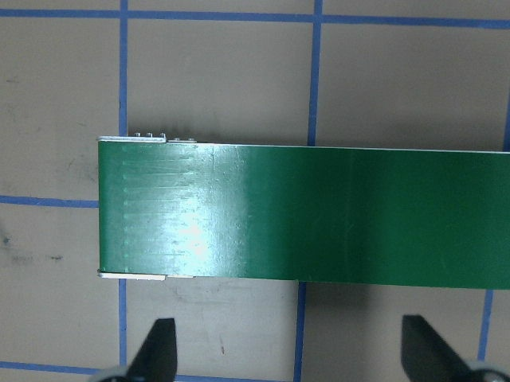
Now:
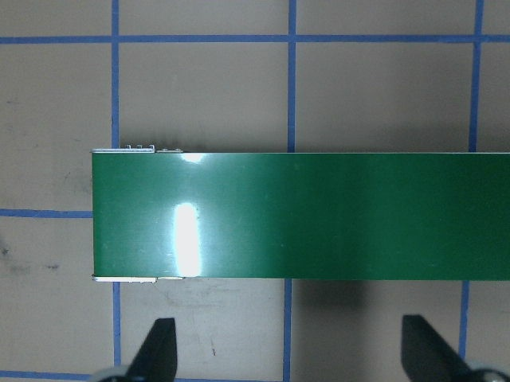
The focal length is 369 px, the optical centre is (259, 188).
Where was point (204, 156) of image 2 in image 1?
[218, 147]
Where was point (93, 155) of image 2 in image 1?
[100, 143]
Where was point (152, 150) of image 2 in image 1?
[163, 140]
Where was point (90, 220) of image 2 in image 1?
[96, 210]
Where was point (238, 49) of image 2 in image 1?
[257, 30]
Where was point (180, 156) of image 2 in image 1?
[193, 146]
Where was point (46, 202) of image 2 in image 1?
[49, 190]
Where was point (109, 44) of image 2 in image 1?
[117, 20]
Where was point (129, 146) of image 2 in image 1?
[138, 134]
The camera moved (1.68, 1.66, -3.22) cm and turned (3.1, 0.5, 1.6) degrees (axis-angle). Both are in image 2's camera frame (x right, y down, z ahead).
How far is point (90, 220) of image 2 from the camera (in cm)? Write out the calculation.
In image 1: (96, 210)
Lens distortion: small
With the camera's turn undone = (96, 210) rotated by (-3.1, -0.5, -1.6) degrees = (92, 235)
Parallax in y = 235 − 220 = 15 px
Pixels from centre = 235 − 188 = 47 px
Depth = (focal length × move down − pixels from centre × move ahead) / parallax = (369 × 1.66 − 47 × (-3.22)) / 15 = (612.54 − (-151.34)) / 15 = 763.88 / 15 = 50.9 cm
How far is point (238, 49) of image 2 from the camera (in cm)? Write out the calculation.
In image 1: (257, 30)
Lens distortion: small
With the camera's turn undone = (257, 30) rotated by (-3.1, -0.5, -1.6) degrees = (250, 53)
Parallax in x = 250 − 238 = 12 px
Pixels from centre = 250 − 259 = -9 px
Depth = (focal length × move right − pixels from centre × move ahead) / parallax = (369 × 1.68 − (-9) × (-3.22)) / 12 = (619.92 − 28.98) / 12 = 590.94 / 12 = 49.2 cm
